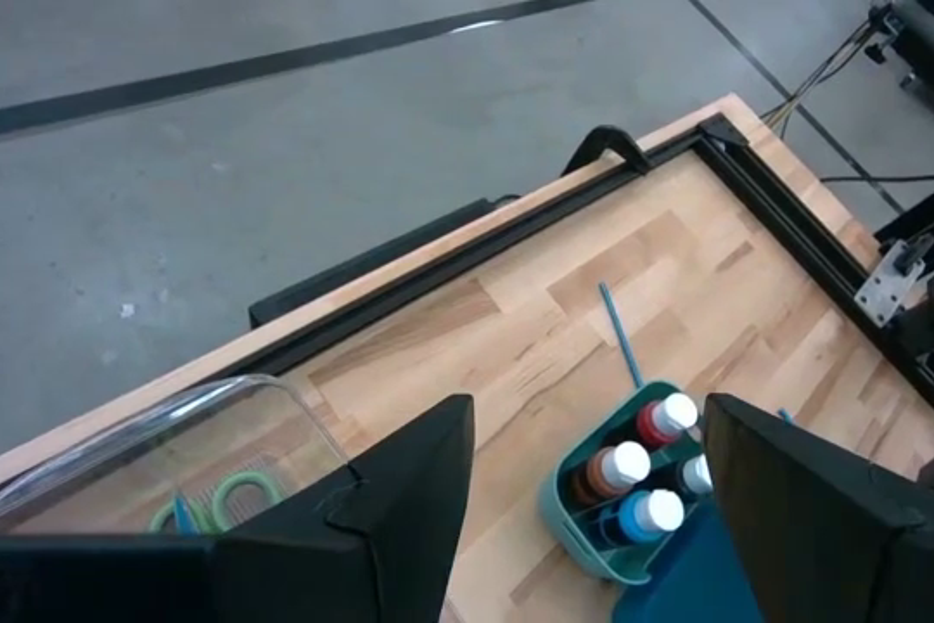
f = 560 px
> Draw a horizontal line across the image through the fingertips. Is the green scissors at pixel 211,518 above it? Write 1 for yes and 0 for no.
0
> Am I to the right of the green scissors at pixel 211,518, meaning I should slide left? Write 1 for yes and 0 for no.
1
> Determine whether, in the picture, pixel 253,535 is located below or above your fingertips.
below
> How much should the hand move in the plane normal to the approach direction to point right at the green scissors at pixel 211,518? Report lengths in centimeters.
21.9 to the left / 18.4 down
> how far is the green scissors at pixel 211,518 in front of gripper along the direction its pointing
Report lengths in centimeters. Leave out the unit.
18.9
